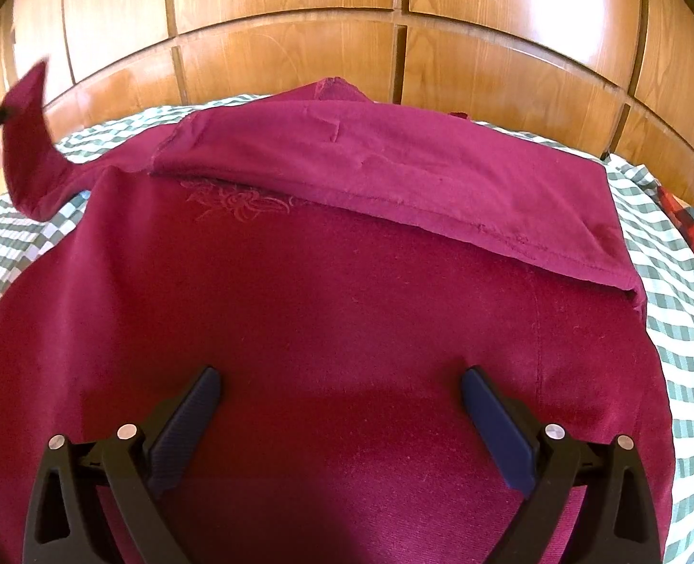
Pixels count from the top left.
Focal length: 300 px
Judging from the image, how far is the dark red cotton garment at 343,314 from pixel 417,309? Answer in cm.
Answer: 3.0 centimetres
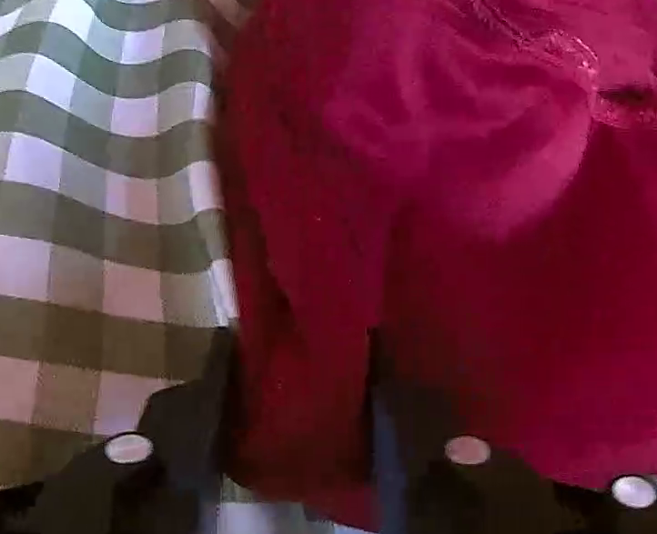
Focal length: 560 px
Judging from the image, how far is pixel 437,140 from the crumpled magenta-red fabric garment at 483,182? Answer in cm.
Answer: 1.7 centimetres
